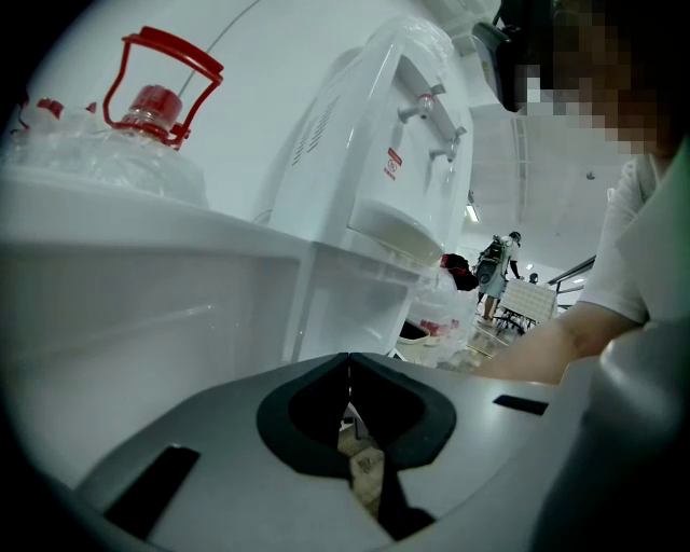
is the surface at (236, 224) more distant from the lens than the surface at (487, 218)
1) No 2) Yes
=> 1
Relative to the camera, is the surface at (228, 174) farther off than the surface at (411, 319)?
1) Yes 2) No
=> 2
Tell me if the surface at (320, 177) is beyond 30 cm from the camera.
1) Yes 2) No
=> 2
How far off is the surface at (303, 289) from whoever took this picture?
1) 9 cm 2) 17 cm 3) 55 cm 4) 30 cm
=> 2
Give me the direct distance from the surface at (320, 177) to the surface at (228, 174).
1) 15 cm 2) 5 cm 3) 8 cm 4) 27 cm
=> 4
